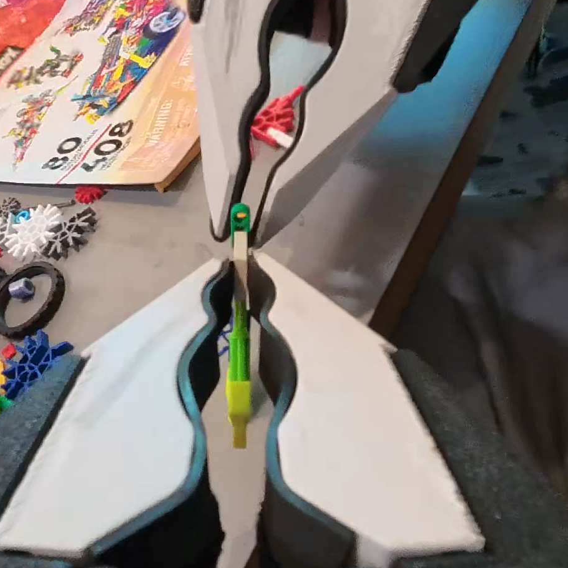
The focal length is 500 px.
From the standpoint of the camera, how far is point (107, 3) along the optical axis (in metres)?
0.415

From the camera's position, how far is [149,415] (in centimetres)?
7.9

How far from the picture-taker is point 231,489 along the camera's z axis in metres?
0.173

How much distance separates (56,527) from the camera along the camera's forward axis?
61 millimetres

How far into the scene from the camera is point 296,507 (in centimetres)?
6.7

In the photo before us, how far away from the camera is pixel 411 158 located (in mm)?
230

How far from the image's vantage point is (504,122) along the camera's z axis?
0.658 metres

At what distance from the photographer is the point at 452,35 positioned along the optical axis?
0.158m

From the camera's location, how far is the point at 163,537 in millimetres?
65
